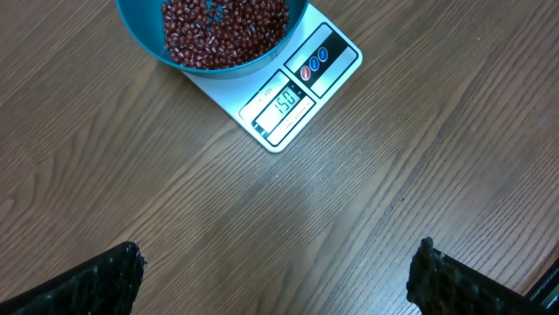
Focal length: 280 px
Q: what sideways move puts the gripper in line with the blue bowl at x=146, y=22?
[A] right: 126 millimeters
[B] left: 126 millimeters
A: [B]
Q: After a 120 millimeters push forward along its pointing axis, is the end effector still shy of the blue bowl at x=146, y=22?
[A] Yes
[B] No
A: [A]
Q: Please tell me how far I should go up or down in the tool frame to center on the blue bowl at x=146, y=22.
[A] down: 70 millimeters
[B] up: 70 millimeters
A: [B]
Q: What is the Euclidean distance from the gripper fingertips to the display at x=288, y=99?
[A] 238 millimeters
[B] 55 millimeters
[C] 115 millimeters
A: [A]
